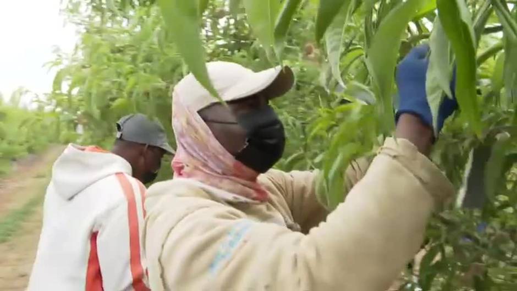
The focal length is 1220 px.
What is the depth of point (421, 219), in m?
2.199
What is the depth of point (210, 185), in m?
2.745
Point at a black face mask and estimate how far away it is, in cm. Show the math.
Location: (261, 139)
Opposite edges: (259, 172), (263, 106)
Size in pixels = √((263 − 259)² + (172 − 106)²) = 66 px
True size ≈ 15.4 cm
Distance from the camera = focal length × true size / size in pixels = 1220 × 15.4 / 66 = 284.7 cm
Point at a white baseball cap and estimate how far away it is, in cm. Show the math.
Location: (233, 83)
Opposite edges: (172, 92), (293, 77)
Size in pixels = √((293 − 172)² + (92 − 77)²) = 122 px
True size ≈ 28.0 cm
Distance from the camera = focal length × true size / size in pixels = 1220 × 28.0 / 122 = 280.0 cm
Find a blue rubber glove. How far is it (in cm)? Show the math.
Location: (417, 88)
Opposite edges: (407, 54), (437, 131)
Size in pixels = √((437 − 407)² + (131 − 54)²) = 83 px
True size ≈ 14.7 cm
Distance from the camera = focal length × true size / size in pixels = 1220 × 14.7 / 83 = 216.1 cm
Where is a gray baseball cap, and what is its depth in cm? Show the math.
Location: (143, 131)
Opposite edges: (117, 121), (175, 151)
Size in pixels = √((175 − 117)² + (151 − 121)²) = 65 px
True size ≈ 22.8 cm
Distance from the camera = focal length × true size / size in pixels = 1220 × 22.8 / 65 = 427.9 cm
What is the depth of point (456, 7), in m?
1.616
